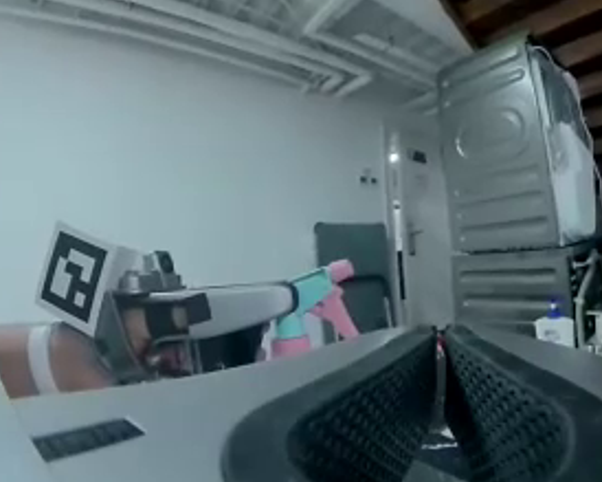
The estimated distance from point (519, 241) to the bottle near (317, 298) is 1.039 metres.
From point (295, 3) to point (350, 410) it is 2.598 metres.
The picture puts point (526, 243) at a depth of 0.987 metres.
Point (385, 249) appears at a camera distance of 2.690 metres.
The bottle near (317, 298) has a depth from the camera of 0.276 metres.
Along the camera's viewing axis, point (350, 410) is 0.084 metres out.
